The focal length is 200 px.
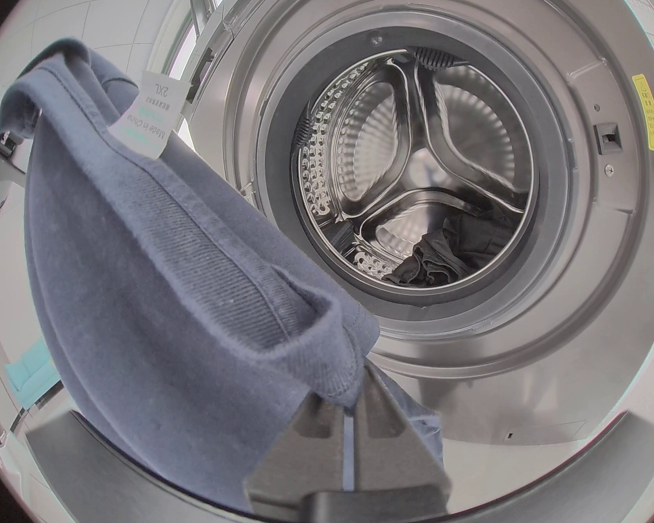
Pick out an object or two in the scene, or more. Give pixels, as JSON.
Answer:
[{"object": "white size tag", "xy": [150, 114]}]

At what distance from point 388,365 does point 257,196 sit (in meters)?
0.293

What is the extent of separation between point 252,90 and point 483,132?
0.393 m

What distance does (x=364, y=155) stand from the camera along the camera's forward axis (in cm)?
43.5

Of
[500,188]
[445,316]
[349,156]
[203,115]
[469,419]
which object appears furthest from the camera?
[349,156]

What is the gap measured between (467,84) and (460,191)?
216mm

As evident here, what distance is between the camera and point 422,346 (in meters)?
0.210

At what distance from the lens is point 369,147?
16.50 inches

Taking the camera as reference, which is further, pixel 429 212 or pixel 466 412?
pixel 429 212

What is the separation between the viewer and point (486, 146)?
0.277 meters

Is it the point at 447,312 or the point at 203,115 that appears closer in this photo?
the point at 447,312

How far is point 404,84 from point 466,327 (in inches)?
17.85

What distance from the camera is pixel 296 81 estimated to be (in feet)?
0.513

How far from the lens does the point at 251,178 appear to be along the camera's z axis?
0.258 meters

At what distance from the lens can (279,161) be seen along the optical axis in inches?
9.52

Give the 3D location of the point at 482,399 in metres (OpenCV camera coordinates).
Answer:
(0.193, 0.180, 0.183)

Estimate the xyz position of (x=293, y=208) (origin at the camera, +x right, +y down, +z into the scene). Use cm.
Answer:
(-5.0, -7.7, 29.1)

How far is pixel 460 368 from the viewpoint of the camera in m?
0.187
